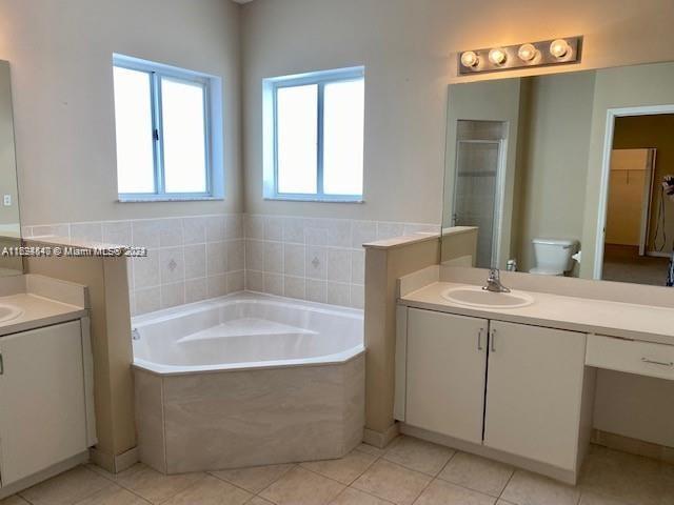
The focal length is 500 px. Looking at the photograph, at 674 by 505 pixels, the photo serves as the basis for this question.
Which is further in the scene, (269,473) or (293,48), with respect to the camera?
(293,48)

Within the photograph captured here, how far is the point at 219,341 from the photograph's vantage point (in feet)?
10.6

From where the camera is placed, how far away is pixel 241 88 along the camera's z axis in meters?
3.69

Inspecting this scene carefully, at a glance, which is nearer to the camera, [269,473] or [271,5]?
[269,473]

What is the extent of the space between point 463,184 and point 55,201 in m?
2.24

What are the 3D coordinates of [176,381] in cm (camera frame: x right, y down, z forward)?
(-70, 56, 219)

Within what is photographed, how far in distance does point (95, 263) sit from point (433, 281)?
1727 millimetres

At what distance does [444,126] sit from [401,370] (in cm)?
141

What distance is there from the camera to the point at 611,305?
2.35 m

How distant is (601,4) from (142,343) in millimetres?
2993

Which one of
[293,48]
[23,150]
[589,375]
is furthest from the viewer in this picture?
[293,48]

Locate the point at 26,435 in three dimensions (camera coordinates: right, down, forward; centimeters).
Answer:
(-126, 74, 204)

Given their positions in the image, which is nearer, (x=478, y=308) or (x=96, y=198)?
(x=478, y=308)

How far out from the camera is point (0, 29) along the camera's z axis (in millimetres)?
2420

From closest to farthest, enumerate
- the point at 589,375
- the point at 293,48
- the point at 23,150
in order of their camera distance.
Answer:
the point at 589,375 → the point at 23,150 → the point at 293,48

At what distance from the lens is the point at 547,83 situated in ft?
8.36

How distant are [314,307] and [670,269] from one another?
6.72ft

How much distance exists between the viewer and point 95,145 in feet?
9.34

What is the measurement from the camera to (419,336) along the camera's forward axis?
7.98 feet

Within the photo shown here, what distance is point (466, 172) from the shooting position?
2.83 m

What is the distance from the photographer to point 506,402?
7.35 ft

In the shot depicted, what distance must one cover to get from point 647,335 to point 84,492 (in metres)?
2.34

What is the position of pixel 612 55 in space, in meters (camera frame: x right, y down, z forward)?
(1.32, -0.95, 2.41)
